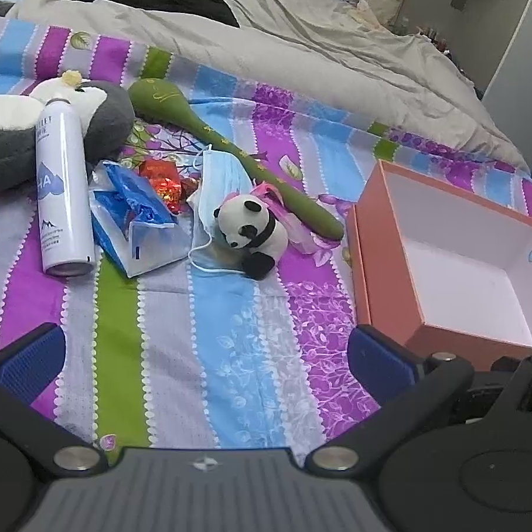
depth from camera for the green long-handled massager

around 67.7 cm

Could you figure out which of the small panda plush and the empty orange box is farther away?

the empty orange box

For my lab report, what is the width of the white spray can?

around 5.9 cm

